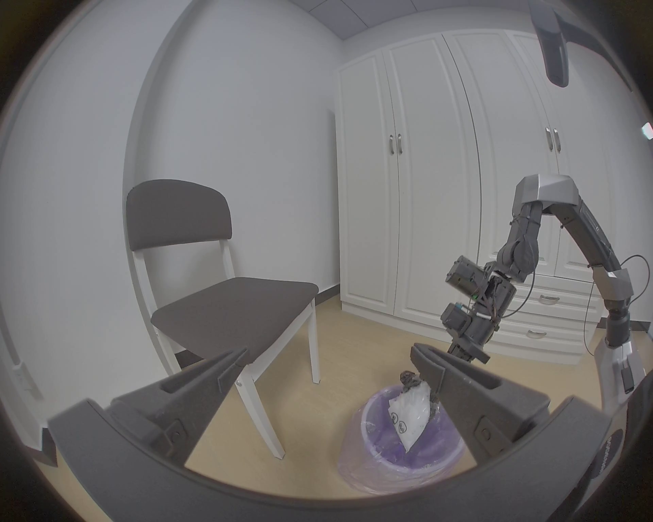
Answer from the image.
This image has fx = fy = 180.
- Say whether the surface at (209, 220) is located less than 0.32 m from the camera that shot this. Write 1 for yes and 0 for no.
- 0
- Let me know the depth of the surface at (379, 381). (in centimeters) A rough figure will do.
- roughly 63 cm
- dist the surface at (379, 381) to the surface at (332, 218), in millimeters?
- roughly 1150 mm
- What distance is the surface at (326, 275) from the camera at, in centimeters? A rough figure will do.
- roughly 141 cm
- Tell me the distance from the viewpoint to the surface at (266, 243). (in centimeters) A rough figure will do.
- roughly 97 cm
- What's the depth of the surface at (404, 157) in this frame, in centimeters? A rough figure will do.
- roughly 77 cm
